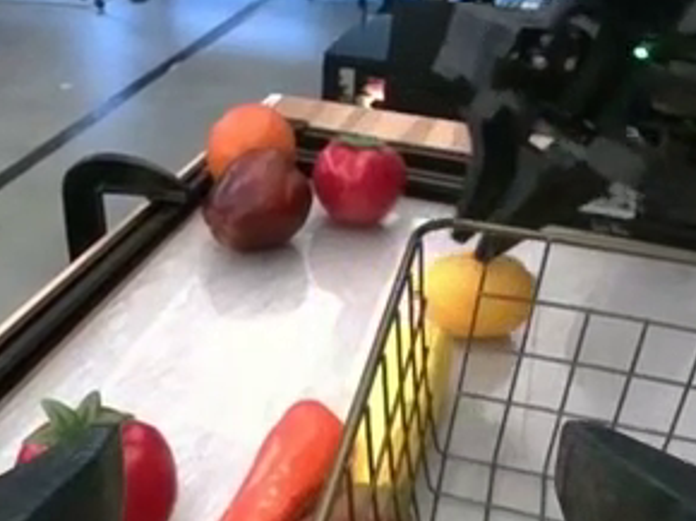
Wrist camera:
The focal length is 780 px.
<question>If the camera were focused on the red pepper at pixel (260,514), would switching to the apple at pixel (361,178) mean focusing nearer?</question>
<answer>No.</answer>
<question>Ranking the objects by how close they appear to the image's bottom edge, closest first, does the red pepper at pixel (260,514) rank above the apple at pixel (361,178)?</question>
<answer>Yes.</answer>
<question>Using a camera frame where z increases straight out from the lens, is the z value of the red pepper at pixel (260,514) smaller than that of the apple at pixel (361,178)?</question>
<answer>Yes.</answer>
